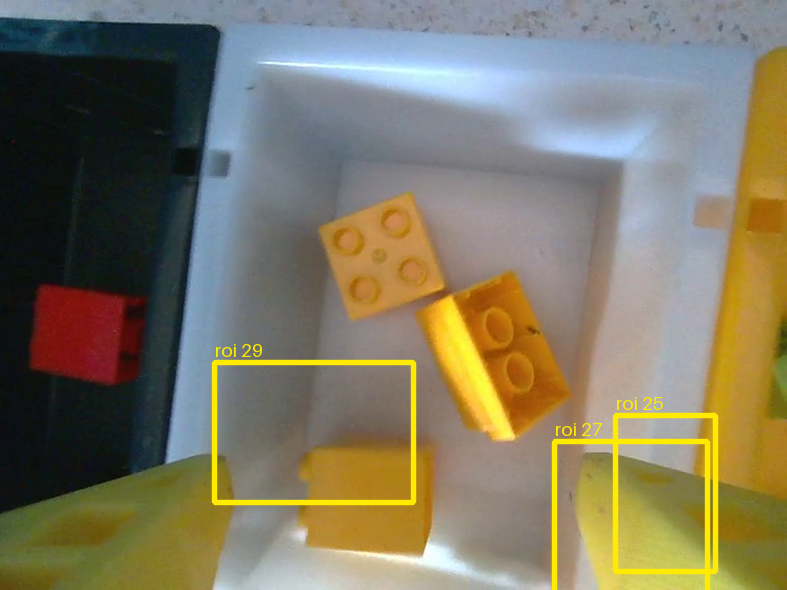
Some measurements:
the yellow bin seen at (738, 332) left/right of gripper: right
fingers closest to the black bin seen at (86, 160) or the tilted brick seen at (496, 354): tilted brick
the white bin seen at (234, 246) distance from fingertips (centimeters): 7
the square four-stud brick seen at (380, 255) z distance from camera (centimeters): 15
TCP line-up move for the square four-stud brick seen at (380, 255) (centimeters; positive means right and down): -1, -2
